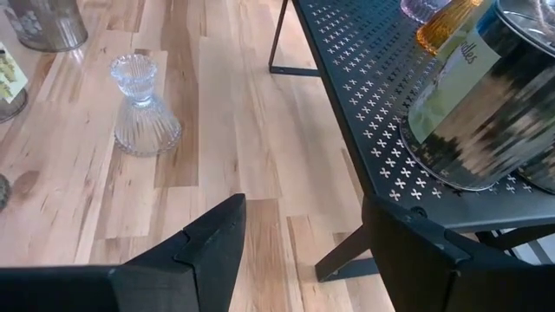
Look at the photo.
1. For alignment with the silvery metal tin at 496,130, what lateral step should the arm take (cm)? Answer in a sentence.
Seen from the wrist camera, the silvery metal tin at 496,130 is offset from the fingertips by 10.5 cm right.
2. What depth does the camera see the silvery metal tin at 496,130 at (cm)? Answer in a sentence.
The estimated depth of the silvery metal tin at 496,130 from the camera is 14.8 cm.
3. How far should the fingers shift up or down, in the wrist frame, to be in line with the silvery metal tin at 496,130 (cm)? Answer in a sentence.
In the gripper frame, the vertical correction needed to align with the silvery metal tin at 496,130 is 1.7 cm up.
